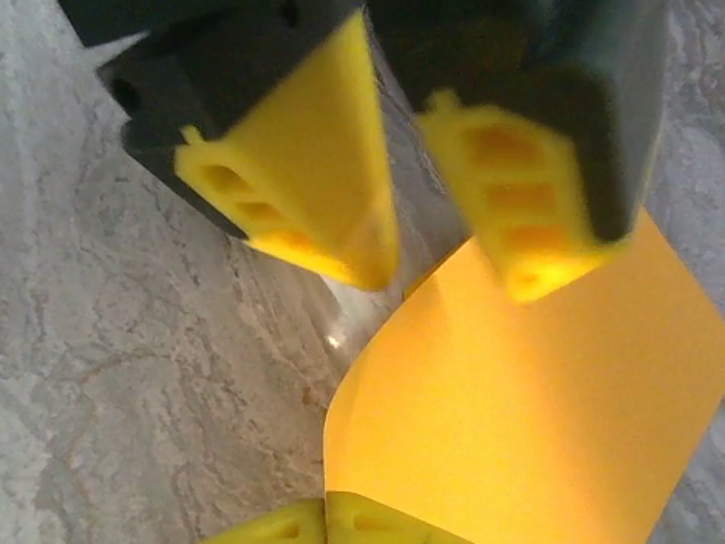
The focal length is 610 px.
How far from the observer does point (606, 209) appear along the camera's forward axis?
8.9cm

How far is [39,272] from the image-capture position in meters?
0.13

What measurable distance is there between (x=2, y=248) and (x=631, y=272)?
192mm

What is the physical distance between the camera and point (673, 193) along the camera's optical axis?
0.26m

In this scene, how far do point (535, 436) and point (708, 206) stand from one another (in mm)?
157

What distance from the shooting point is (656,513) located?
0.18 m

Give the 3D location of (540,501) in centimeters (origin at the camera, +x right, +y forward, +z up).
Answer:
(4.7, 16.1, -6.1)

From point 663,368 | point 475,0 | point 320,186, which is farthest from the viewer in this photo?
point 663,368

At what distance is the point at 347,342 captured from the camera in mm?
160

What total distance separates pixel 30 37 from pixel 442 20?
136mm

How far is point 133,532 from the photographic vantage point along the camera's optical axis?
0.12 metres

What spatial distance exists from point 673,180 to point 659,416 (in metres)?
0.12

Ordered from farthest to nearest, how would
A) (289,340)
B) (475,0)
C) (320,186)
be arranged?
(289,340) > (320,186) > (475,0)

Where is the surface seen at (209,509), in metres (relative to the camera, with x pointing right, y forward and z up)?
(-0.033, 0.127, -0.052)

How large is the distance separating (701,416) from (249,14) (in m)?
0.19

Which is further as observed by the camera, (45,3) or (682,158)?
(682,158)

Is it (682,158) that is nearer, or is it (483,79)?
(483,79)

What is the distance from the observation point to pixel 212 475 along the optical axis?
0.13m

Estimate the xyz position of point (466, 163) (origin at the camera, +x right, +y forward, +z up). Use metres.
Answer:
(0.015, 0.089, 0.016)

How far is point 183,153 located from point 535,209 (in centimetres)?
6.2

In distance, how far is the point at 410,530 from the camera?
0.255 feet

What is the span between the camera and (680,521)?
0.609 ft

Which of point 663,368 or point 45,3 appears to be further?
point 663,368
